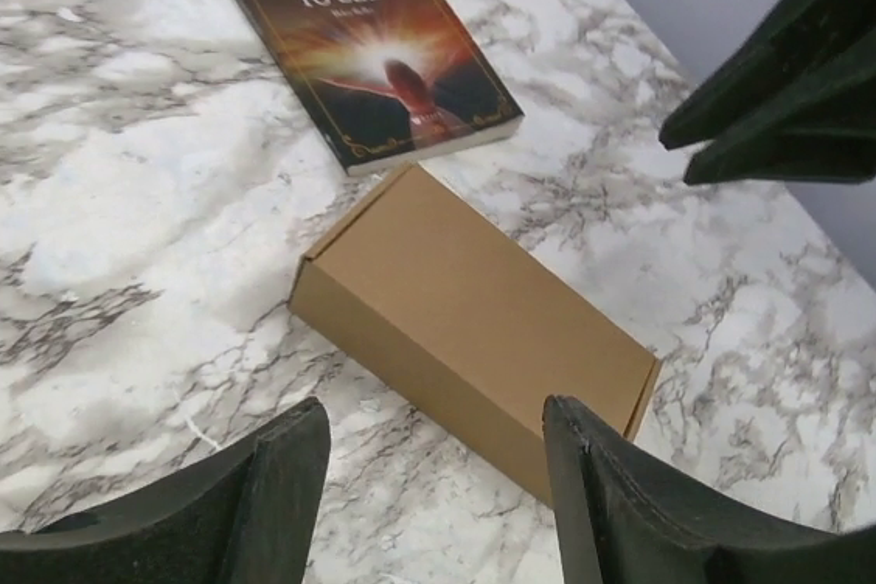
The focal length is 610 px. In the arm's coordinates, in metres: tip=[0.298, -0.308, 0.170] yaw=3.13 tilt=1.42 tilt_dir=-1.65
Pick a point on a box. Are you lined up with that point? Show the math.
Box: pixel (413, 286)
Going straight down, the gripper lands at: (312, 538)
Offset right in the image ≈ 0.025 m
Offset up in the image ≈ 0.109 m
Image right, in the arm's axes = (cos(yaw), sin(yaw)) = (cos(3.13), sin(3.13)) = (-1.000, 0.012)
Image up, in the arm's axes = (-sin(yaw), cos(yaw)) = (-0.012, -1.000)
Move = offset right · image right + offset up · image up = 0.025 · (-1.000, 0.012) + 0.109 · (-0.012, -1.000) = (-0.026, -0.109) m
New position = tip + move = (0.298, -0.308) + (-0.026, -0.109) = (0.272, -0.417) m
Length of the move = √((-0.026)² + (-0.109)²) = 0.112 m
Lined up (within 0.02 m)? 0.112 ≥ 0.02, so no
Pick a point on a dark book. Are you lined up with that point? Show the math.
Dark book: pixel (389, 73)
Going straight down, the gripper lands at: (312, 538)
Offset right in the image ≈ 0.011 m
Offset up in the image ≈ 0.303 m
Image right, in the arm's axes = (cos(yaw), sin(yaw)) = (cos(3.13), sin(3.13)) = (-1.000, 0.012)
Image up, in the arm's axes = (-sin(yaw), cos(yaw)) = (-0.012, -1.000)
Move = offset right · image right + offset up · image up = 0.011 · (-1.000, 0.012) + 0.303 · (-0.012, -1.000) = (-0.015, -0.303) m
New position = tip + move = (0.298, -0.308) + (-0.015, -0.303) = (0.283, -0.611) m
Length of the move = √((-0.015)² + (-0.303)²) = 0.303 m
Lined up (within 0.02 m)? 0.303 ≥ 0.02, so no
